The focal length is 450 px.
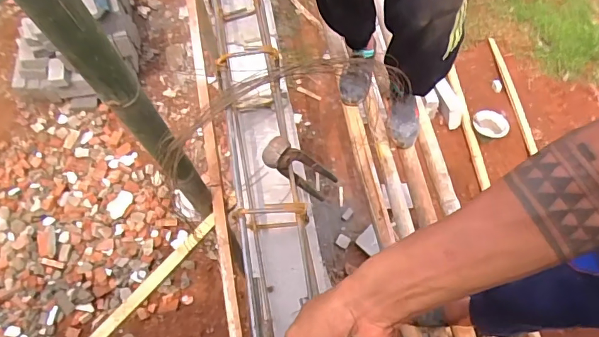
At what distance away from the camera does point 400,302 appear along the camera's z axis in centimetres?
36.3

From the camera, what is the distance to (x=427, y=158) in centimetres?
133.8

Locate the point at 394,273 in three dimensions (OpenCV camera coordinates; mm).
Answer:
(77, 84, 362)

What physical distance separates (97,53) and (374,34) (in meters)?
0.910

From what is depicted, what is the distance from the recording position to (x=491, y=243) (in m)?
0.337

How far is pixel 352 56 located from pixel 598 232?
1.179 meters

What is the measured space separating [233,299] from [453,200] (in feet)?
2.302

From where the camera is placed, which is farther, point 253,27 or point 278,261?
point 253,27

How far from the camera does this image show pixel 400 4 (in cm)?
96.8

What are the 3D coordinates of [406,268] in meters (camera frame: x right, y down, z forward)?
(0.086, 0.080, 0.360)

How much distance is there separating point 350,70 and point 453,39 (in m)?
0.469

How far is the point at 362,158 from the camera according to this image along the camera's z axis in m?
1.377

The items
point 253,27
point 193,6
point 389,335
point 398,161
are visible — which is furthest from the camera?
point 193,6

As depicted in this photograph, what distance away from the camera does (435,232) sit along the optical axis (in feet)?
1.175

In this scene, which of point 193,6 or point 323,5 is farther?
point 193,6

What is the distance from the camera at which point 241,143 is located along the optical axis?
0.681 meters

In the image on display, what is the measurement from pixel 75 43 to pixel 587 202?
0.629 m

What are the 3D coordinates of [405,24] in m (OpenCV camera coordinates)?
(0.229, -0.310, 0.974)

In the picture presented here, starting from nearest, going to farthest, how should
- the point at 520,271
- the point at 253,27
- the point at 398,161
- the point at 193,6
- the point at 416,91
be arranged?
the point at 520,271 < the point at 253,27 < the point at 416,91 < the point at 398,161 < the point at 193,6

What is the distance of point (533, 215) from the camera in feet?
1.059

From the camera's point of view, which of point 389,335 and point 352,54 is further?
point 352,54

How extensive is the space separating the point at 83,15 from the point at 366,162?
36.33 inches

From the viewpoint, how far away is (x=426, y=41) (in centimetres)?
100.9
